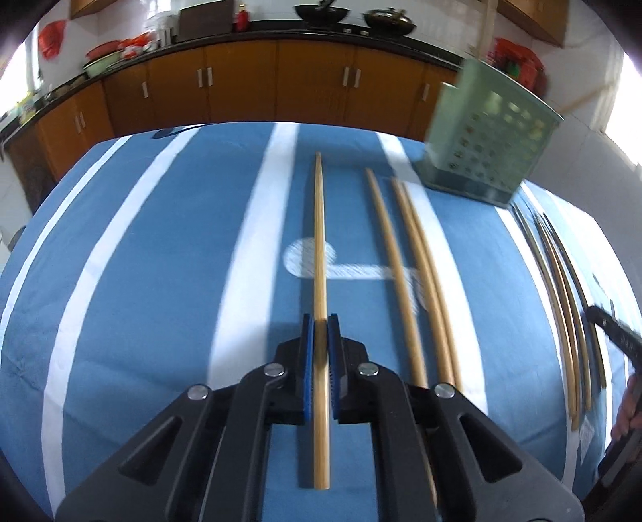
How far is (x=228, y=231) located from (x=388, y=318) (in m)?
0.119

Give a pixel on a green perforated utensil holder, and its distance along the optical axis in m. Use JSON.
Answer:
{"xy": [489, 136], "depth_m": 0.167}

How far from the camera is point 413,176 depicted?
235 millimetres

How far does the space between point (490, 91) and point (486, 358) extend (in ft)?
0.677

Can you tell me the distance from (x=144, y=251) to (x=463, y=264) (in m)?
0.238

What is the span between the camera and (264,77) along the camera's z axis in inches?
37.52

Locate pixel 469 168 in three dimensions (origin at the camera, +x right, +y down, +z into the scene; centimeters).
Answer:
(15.0, -9.4, 20.2)

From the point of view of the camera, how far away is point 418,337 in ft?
0.428

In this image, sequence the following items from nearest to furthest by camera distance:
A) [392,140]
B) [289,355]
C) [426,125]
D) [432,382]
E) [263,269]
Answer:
[289,355]
[432,382]
[263,269]
[392,140]
[426,125]

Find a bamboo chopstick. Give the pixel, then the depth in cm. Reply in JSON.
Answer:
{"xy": [319, 240], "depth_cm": 15.9}

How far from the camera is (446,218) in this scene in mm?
201

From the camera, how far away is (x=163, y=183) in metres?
0.190

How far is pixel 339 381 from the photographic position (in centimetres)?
7.0

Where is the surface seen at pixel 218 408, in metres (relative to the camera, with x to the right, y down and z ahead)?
(-0.031, 0.044, 0.060)

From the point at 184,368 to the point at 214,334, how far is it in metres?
0.026

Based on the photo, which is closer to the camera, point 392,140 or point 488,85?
point 488,85

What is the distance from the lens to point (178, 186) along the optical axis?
7.42 inches

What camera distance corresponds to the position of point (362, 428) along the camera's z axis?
98 mm

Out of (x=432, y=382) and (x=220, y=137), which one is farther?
(x=220, y=137)
